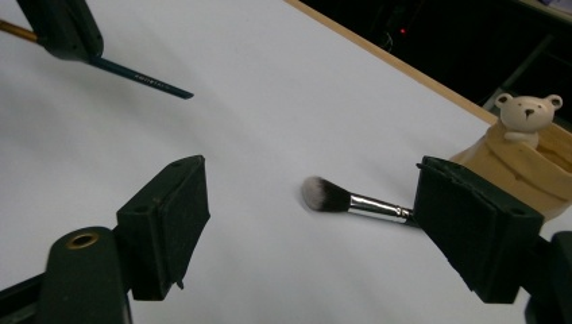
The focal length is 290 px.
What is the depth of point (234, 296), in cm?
16.4
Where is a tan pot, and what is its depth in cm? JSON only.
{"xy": [529, 172], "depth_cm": 20.0}
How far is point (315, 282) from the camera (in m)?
0.180
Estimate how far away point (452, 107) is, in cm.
39.8
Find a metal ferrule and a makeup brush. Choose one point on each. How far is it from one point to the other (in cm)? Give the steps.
Metal ferrule: pixel (374, 208), depth ≈ 21.8 cm
Makeup brush: pixel (327, 197), depth ≈ 21.2 cm
Offset across the image ≈ 3.7 cm
Depth offset = 21.8 − 21.2 = 0.6 cm
Distance = √(offset across the image² + depth offset²) = √(3.7² + 0.6²) = 3.7 cm
